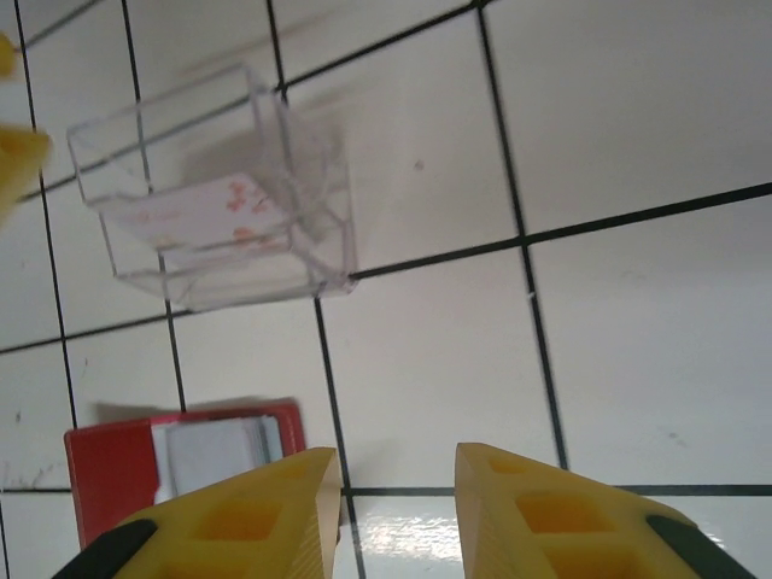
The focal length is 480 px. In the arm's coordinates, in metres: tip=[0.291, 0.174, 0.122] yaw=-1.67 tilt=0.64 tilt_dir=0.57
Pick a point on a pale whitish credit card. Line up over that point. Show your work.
Pale whitish credit card: pixel (202, 217)
Going straight down, the gripper lands at: (509, 383)
Error right in the image ≈ -0.125 m
Error up in the image ≈ 0.073 m
Image right, in the arm's axes = (cos(yaw), sin(yaw)) = (cos(-1.67), sin(-1.67)) = (-0.099, -0.995)
Image up, in the arm's axes = (-sin(yaw), cos(yaw)) = (0.995, -0.099)
Move = error right · image right + error up · image up = -0.125 · (-0.099, -0.995) + 0.073 · (0.995, -0.099) = (0.085, 0.117) m
New position = tip + move = (0.291, 0.174) + (0.085, 0.117) = (0.376, 0.291) m
Distance to move = √(0.085² + 0.117²) = 0.145 m
Lined up before moving (within 0.02 m)? 0.145 ≥ 0.02, so no
